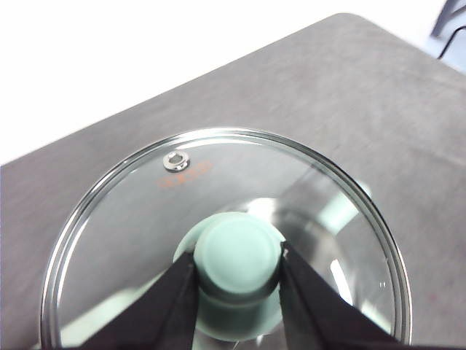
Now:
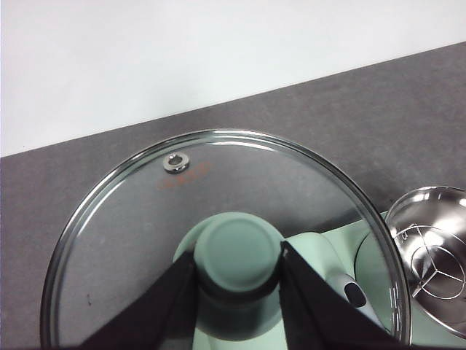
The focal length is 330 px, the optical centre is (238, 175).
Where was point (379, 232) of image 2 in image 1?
moved
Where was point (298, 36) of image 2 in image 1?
[92, 60]
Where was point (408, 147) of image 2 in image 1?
hidden
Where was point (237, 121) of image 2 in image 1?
[51, 169]
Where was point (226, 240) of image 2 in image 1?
moved
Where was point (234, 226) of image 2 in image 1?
moved
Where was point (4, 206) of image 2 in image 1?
out of view
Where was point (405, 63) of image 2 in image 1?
[235, 67]
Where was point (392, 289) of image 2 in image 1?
moved
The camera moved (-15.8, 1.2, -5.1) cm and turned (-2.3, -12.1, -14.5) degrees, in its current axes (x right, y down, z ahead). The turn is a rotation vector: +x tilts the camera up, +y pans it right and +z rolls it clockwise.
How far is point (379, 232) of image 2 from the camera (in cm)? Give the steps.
In image 1: it moved, so can't triangulate
Depth by eye ≈ 16.0 cm
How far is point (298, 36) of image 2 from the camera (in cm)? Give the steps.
In image 1: (92, 60)
Lens distortion: small
Without the rotation = (92, 60) rotated by (2.3, 12.1, 14.5) degrees = (200, 29)
Shift in x = 200 - 298 = -98 px
Pixels from centre = 200 - 238 = -38 px
Depth = (focal length × move right - pixels from centre × move ahead) / shift = (330 × (-15.8) - (-38) × (-5.1)) / (-98) = (-5214 - 193.8) / (-98) = -5407.8 / (-98) = 55.2 cm
